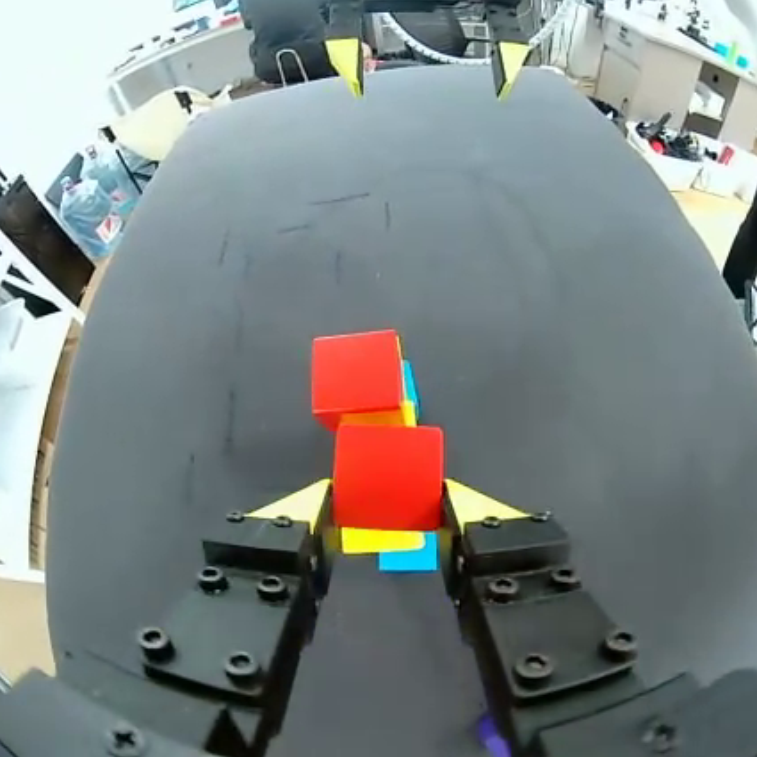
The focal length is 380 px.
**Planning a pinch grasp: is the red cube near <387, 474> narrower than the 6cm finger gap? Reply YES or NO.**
YES.

